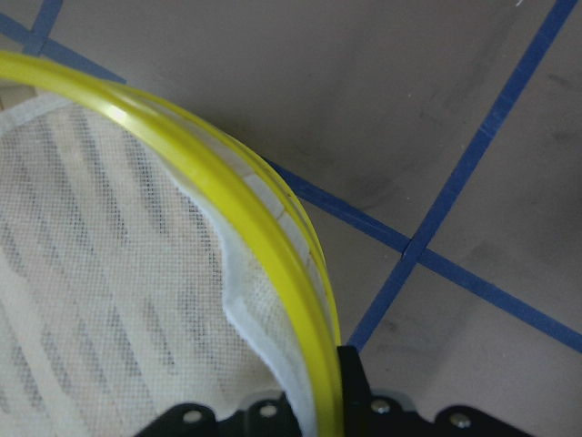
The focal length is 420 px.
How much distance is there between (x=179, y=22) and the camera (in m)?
0.229

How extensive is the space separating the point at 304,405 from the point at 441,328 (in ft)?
0.532

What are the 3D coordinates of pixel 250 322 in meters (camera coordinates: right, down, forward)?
(-0.017, 0.039, 0.155)

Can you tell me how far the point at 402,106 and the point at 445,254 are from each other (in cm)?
8.9

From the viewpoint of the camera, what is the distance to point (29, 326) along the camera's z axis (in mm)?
193

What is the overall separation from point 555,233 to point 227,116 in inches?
7.82

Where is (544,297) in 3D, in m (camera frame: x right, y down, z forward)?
(0.146, 0.048, 0.247)

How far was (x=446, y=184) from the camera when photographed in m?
0.238

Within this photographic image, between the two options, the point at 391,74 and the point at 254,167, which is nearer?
the point at 254,167

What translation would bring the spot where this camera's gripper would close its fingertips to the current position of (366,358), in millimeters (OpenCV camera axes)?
(32, 27, 96)

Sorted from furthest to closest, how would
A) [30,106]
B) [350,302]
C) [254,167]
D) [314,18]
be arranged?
[350,302], [314,18], [30,106], [254,167]

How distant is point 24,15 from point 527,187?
0.297m

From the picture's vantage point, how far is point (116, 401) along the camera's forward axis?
0.627 feet

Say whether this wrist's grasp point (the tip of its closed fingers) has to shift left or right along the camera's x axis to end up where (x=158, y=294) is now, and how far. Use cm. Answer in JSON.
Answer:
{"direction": "left", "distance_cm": 7.3}

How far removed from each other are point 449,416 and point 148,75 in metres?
0.218

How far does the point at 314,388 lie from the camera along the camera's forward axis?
0.120 meters

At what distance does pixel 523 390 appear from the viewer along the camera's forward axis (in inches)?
10.10

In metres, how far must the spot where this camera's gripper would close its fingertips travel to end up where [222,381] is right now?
0.051

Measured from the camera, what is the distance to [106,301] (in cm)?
18.9

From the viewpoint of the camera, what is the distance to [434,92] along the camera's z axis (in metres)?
0.231

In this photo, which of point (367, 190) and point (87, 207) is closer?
point (87, 207)

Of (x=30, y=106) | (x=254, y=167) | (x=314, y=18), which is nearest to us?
(x=254, y=167)

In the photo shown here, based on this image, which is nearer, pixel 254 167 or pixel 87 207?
pixel 254 167

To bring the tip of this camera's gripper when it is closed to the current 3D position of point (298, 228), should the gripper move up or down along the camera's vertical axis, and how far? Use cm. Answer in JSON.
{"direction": "up", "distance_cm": 5.5}

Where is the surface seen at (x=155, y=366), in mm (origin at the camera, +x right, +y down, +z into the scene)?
(-63, 67, 188)

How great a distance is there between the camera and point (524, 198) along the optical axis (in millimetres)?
238

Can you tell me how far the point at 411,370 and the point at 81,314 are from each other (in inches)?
7.36
